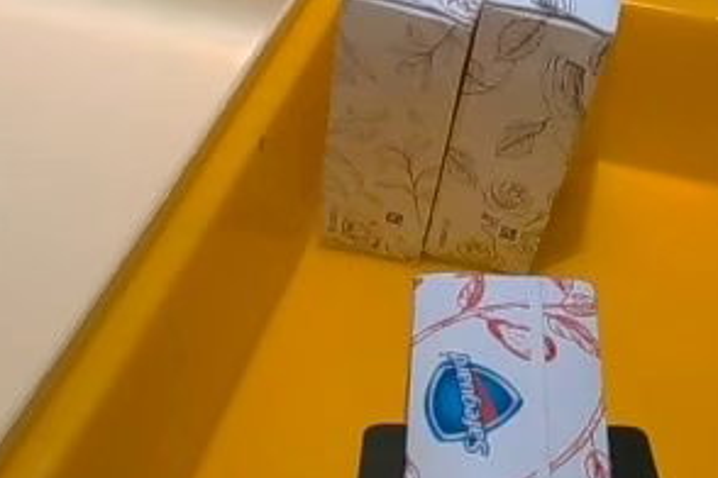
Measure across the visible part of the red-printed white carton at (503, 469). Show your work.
True size ≈ 3.2 cm
Endpoints: (408, 465), (608, 474)
Size in pixels = sqrt((608 - 408)^2 + (474 - 465)^2) = 200 px
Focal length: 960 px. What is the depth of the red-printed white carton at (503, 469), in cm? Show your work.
Depth = focal length * true size / size in pixels = 960 * 3.2 / 200 = 15.4 cm
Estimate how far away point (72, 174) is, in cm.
34.7
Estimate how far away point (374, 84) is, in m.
0.26
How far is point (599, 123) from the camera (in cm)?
34.5
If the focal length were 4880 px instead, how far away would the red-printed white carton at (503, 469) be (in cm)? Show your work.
Depth = focal length * true size / size in pixels = 4880 * 3.2 / 200 = 78.1 cm
